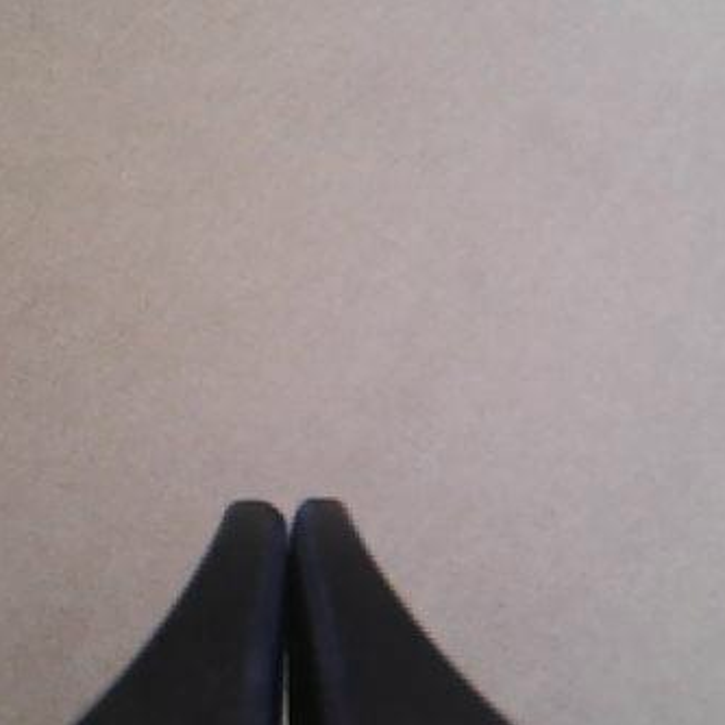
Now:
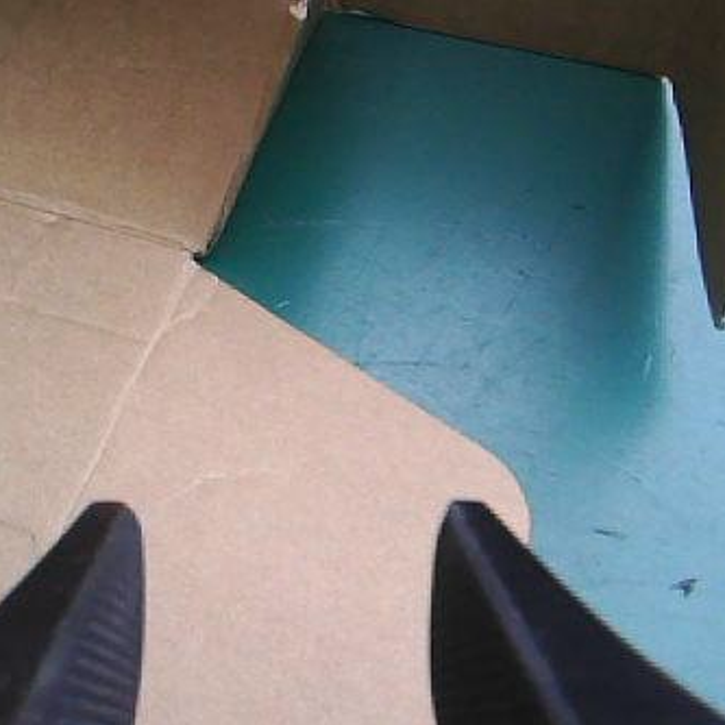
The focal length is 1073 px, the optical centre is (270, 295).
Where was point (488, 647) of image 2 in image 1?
on the gripper
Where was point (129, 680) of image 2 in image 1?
on the gripper
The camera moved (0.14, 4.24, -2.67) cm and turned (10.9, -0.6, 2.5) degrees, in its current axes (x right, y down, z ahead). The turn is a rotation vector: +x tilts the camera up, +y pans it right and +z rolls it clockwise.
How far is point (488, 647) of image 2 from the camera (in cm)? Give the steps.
Same point in image 1: it moves with the camera, so can't triangulate
Estimated depth ≈ 9.4 cm
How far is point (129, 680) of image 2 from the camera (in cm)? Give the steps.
Same point in image 1: it moves with the camera, so can't triangulate
Estimated depth ≈ 11.3 cm
